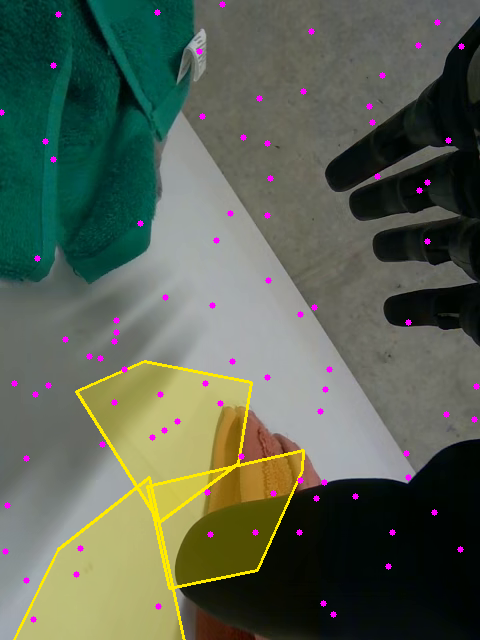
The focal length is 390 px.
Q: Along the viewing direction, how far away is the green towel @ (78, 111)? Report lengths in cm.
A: 20.6
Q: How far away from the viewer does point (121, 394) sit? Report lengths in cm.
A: 23.9
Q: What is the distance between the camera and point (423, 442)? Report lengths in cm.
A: 76.1
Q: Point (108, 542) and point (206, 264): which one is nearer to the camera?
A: point (108, 542)
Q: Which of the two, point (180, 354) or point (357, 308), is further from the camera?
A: point (357, 308)
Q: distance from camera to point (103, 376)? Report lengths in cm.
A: 23.3
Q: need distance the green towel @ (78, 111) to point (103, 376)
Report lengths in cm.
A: 14.6
